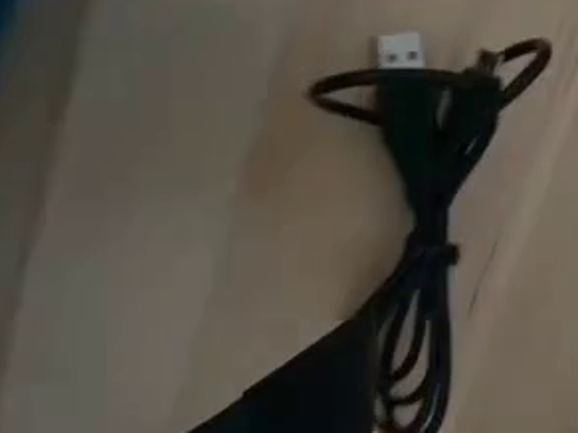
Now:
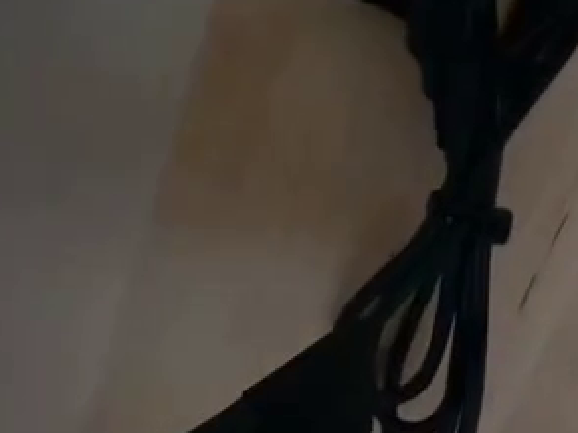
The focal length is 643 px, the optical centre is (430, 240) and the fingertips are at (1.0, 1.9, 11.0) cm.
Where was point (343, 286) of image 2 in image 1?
[350, 294]
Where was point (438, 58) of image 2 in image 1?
[405, 148]
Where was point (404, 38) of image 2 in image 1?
[382, 139]
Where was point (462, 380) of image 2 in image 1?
[437, 362]
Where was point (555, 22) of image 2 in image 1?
[475, 133]
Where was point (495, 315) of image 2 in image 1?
[455, 312]
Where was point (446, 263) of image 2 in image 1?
[419, 282]
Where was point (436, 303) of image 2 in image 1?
[414, 309]
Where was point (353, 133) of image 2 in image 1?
[350, 195]
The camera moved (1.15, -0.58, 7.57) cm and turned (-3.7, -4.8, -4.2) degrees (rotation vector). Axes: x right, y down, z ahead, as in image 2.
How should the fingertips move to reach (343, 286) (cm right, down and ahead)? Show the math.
In image 1: (350, 294)
Lens distortion: small
Corrected for the turn = (350, 294) rotated by (3.7, 4.8, 4.2) degrees = (402, 248)
Disparity in x = 402 - 343 = 59 px
Pixels from centre = 402 - 430 = -28 px
Depth = (focal length * move right - pixels from centre * move ahead) / disparity = (643 * 1.15 - (-28) * 7.57) / 59 = (739.45 - (-211.96)) / 59 = 951.41 / 59 = 16.1 cm
Right of the camera = (x - centre x) * depth / focal length = (343 - 430) * 16.1 / 643 = -2.2 cm
Down from the camera = (y - centre y) * depth / focal length = (286 - 240) * 16.1 / 643 = 1.2 cm
Offset = (right, down, depth) - fingertips = (-2.2, 1.2, 16.1) - (1.0, 1.9, 11.0) = (-3.2, -0.7, 5.1) cm
Between the fingers? no
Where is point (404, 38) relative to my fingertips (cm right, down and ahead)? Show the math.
In image 1: (382, 139)
Lens distortion: small
Corrected for the turn = (382, 139) rotated by (3.7, 4.8, 4.2) degrees = (445, 95)
Disparity in y = 95 - 38 = 57 px
Pixels from centre = 95 - 240 = -145 px
Depth = (focal length * move down - pixels from centre * move ahead) / disparity = (643 * (-0.58) - (-145) * 7.57) / 57 = (-372.94 - (-1097.65)) / 57 = 724.71 / 57 = 12.7 cm
Right of the camera = (x - centre x) * depth / focal length = (404 - 430) * 12.7 / 643 = -0.5 cm
Down from the camera = (y - centre y) * depth / focal length = (38 - 240) * 12.7 / 643 = -4.0 cm
Offset = (right, down, depth) - fingertips = (-0.5, -4.0, 12.7) - (1.0, 1.9, 11.0) = (-1.5, -5.9, 1.7) cm
Between the fingers? no
